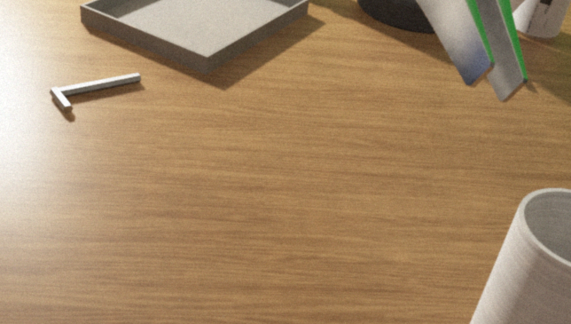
> Let me know the depth of the hex key near (89, 88).
[1] 2948 mm
[2] 1036 mm
[3] 614 mm
[4] 1748 mm
[3]
> From where this photo was taken, how far away is the mug near (561, 300)?
[1] 357 mm
[2] 2879 mm
[3] 715 mm
[4] 1435 mm
[1]
> Depth reading at the surface at (421, 14)?
[1] 1332 mm
[2] 289 mm
[3] 481 mm
[4] 800 mm
[4]
> Need to know the nearer one: the tray near (195, 14) or the surface at (362, 249).
[1] the tray near (195, 14)
[2] the surface at (362, 249)
[2]
> I want the one farther from the camera, the surface at (189, 285) or the surface at (397, 6).
[1] the surface at (397, 6)
[2] the surface at (189, 285)
[1]
> What is the Euclidean distance between the hex key near (89, 88) and the mug near (561, 300)?
[1] 920 mm
[2] 432 mm
[2]
> How far does the surface at (527, 269) lie from the point of view of this shot?
[1] 235 mm
[2] 567 mm
[3] 151 mm
[4] 365 mm
[4]
> How far back from the lens is the surface at (465, 37)?
[1] 327 mm
[2] 168 mm
[3] 638 mm
[4] 1246 mm
[1]
